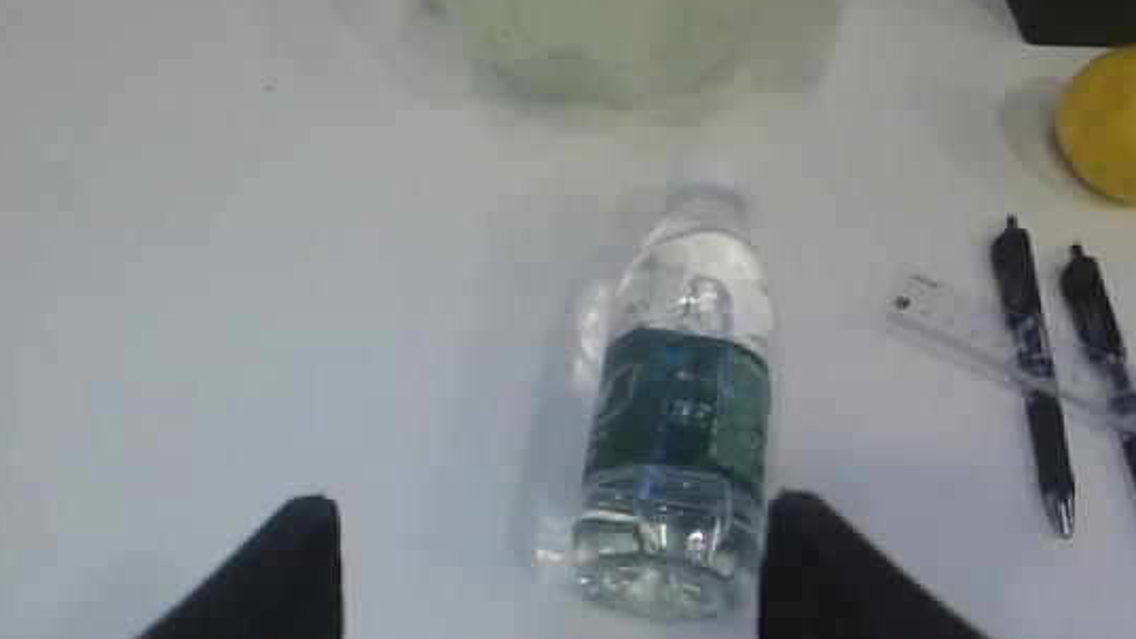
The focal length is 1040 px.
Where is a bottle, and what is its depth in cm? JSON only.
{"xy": [669, 530], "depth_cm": 31.5}
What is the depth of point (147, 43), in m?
0.49
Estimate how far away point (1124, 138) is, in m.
0.45
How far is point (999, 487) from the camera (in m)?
0.39
